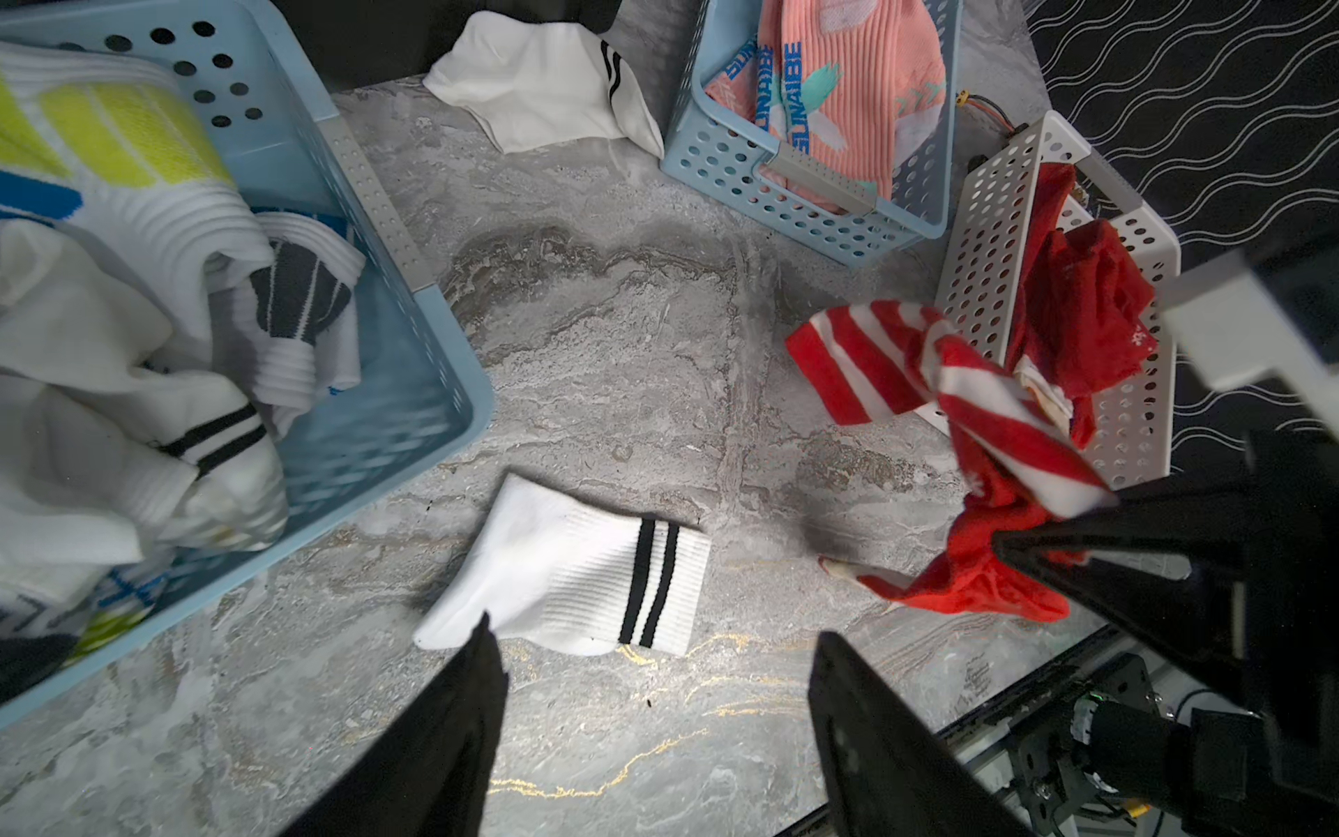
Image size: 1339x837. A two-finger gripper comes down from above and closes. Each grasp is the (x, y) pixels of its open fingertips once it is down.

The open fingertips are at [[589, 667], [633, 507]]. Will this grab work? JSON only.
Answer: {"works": true}

